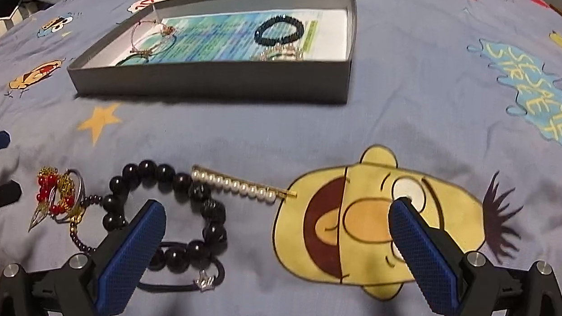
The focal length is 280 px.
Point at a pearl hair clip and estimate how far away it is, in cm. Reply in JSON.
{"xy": [242, 185], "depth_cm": 16.4}
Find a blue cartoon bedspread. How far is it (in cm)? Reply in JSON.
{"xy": [413, 83], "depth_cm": 20.5}
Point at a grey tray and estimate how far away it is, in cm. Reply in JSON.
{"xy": [210, 88], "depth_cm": 20.8}
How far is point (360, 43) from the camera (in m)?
0.260
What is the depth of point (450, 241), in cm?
7.3
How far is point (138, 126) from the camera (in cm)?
20.7
